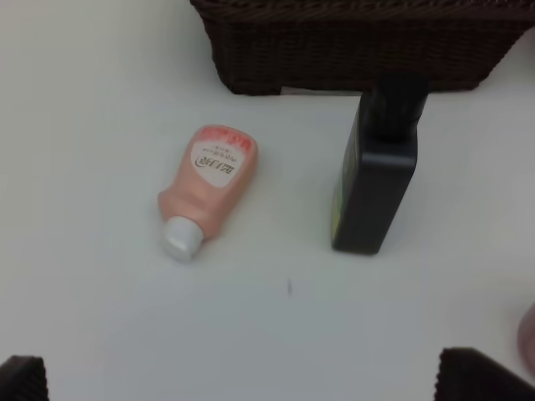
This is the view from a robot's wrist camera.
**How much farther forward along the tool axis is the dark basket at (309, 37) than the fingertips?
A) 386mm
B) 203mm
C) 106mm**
A

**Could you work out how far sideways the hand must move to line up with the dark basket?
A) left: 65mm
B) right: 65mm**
B

